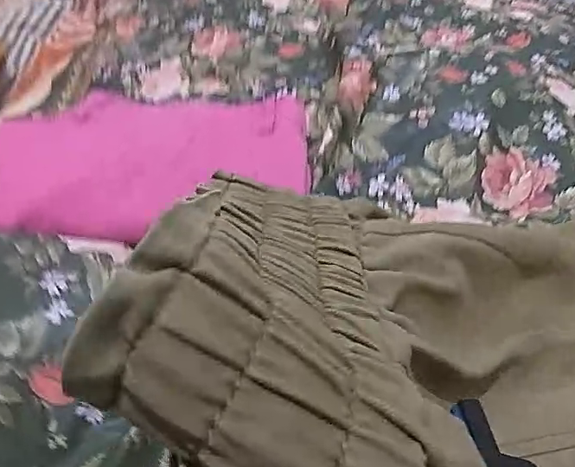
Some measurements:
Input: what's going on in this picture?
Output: an olive garment with a gathered elastic band and a folded pink cloth are lying on a dark fabric covered in flowers.
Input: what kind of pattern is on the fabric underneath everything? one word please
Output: floral
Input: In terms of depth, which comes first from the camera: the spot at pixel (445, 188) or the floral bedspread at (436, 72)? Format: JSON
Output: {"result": "spot at pixel (445, 188)"}
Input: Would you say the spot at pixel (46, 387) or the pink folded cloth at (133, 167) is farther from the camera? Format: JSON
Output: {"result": "pink folded cloth at (133, 167)"}
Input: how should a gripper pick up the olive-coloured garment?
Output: pinch the gathered elastic band
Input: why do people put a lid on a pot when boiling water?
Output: it traps the heat so the water boils faster.
